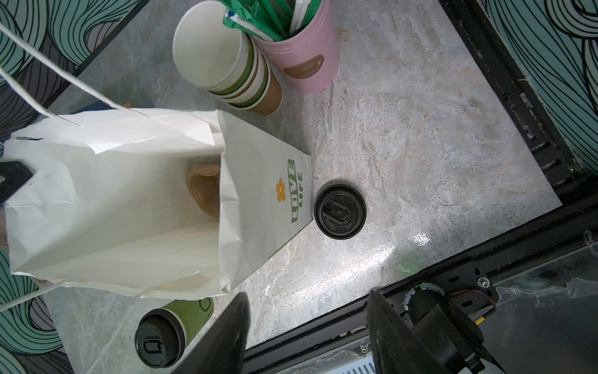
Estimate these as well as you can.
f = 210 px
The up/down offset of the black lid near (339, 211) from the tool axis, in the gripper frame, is 10.9 centimetres down.
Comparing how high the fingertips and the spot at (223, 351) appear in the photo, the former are higher.
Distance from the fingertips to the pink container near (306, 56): 26.5 centimetres.
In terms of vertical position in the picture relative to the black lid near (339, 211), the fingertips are further down.
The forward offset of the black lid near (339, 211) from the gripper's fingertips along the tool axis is 23.4 centimetres.
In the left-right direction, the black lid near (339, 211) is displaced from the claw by 5.7 centimetres right.
